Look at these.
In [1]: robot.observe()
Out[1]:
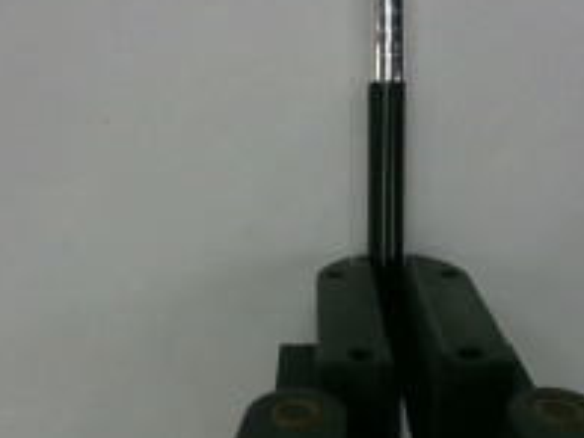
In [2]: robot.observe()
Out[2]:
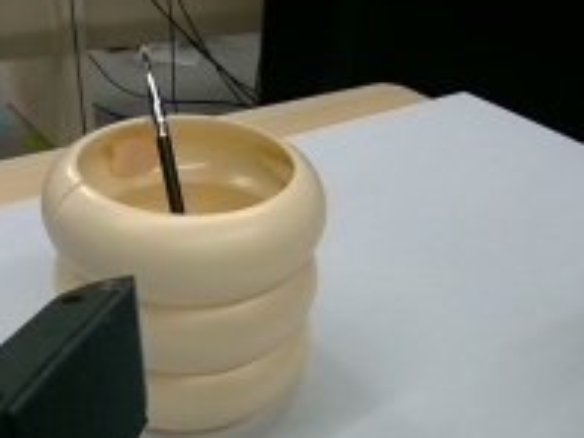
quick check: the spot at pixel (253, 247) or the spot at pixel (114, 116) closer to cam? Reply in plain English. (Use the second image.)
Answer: It looks like the spot at pixel (253, 247) is nearer.
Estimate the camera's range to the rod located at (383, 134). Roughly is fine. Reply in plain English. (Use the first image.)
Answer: Maybe 0.11 metres.
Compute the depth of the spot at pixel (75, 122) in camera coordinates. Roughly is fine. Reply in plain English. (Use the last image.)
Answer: 1.78 metres, roughly.
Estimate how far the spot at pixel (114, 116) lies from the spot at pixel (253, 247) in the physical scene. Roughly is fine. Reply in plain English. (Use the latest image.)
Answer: Close to 1.99 metres.
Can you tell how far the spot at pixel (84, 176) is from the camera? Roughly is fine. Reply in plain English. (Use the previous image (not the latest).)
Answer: Depth: 0.11 metres.
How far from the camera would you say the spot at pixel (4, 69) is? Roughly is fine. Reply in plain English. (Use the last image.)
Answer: About 2.10 metres from the camera.
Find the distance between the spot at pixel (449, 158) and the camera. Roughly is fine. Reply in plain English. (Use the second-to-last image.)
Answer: Close to 0.11 metres.
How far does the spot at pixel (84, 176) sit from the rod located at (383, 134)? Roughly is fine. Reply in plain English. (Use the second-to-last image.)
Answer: 0.05 metres
